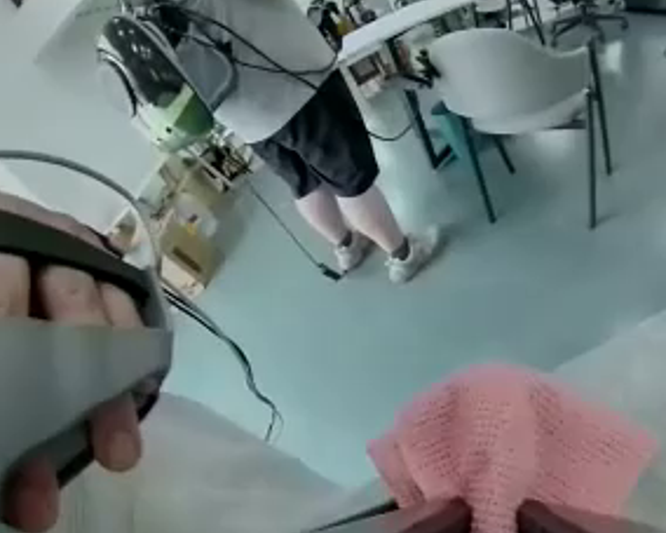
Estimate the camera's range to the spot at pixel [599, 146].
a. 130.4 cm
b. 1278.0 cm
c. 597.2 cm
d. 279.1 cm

a

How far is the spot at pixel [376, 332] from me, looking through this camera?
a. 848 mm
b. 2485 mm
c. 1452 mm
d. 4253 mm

c

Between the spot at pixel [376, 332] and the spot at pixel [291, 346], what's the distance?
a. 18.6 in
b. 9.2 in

a

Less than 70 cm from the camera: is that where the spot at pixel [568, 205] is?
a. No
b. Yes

a

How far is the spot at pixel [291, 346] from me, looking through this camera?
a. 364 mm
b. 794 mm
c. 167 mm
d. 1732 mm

d

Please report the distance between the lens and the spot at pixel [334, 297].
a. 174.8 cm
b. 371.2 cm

a

